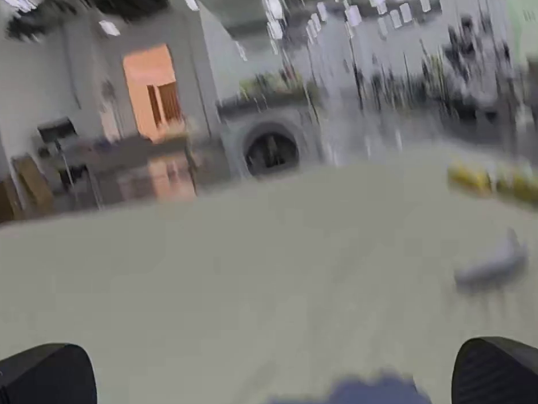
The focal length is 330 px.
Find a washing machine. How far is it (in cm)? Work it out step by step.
Pixel: (266, 138)
Endpoints: (222, 141), (319, 131)
Span in the image = √((319 - 222)² + (141 - 131)²) = 98 px
Real span ≈ 62.6 cm
Depth = focal length · real span / span in the image = 330 · 62.6 / 98 = 210.8 cm
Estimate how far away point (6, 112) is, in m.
4.26
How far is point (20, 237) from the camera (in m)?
0.96
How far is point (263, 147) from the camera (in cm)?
230.2
